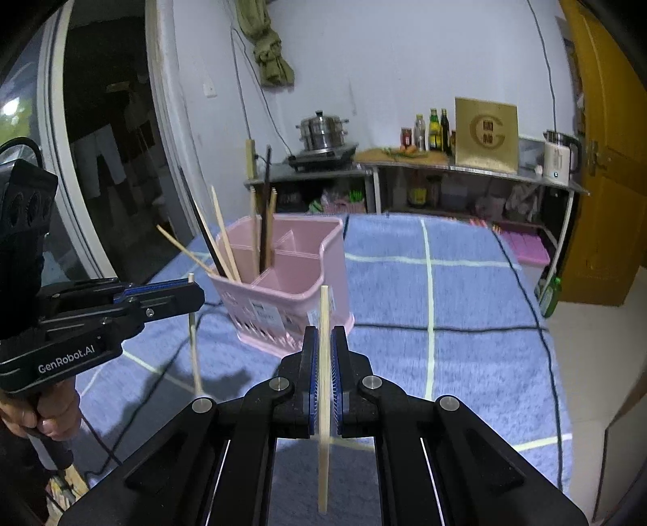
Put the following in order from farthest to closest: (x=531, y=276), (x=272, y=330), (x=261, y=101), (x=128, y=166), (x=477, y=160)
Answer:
(x=128, y=166) → (x=261, y=101) → (x=531, y=276) → (x=477, y=160) → (x=272, y=330)

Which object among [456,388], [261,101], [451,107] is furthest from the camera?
[261,101]

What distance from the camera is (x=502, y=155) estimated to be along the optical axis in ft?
2.49

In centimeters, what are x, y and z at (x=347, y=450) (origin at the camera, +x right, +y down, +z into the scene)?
(2.3, 16.4, 18.4)

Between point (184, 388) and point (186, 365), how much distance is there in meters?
0.04

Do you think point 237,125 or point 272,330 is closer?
point 272,330

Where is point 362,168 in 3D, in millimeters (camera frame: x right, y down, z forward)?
(188, -480, 1079)

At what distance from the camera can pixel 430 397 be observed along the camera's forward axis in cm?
21.1

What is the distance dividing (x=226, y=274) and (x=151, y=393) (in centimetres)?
20.6

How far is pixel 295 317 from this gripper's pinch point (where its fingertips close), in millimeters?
104

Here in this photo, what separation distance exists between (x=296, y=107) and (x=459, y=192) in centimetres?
118.2

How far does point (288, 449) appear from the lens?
192mm

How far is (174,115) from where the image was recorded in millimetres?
880

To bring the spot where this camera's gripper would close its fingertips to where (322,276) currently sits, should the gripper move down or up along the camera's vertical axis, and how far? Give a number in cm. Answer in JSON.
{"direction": "up", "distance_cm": 3.3}

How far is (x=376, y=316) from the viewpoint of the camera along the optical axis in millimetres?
321

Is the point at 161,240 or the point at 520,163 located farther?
the point at 161,240

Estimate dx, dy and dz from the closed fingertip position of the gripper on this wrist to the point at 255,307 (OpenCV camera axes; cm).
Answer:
(-7.2, 0.1, 12.6)

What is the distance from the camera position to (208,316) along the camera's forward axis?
361 millimetres

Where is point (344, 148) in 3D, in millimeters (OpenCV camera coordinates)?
(119, -645, 1191)

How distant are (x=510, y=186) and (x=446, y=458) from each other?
5.077ft

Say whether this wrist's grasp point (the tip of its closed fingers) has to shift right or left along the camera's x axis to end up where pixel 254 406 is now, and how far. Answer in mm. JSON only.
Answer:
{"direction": "left", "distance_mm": 22}

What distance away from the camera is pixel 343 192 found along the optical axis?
122.8 centimetres

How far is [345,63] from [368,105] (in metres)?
0.33

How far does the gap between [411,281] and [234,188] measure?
47.67 inches

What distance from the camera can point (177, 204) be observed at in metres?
1.65

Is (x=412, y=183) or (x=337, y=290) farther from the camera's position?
(x=412, y=183)

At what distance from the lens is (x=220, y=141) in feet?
3.63
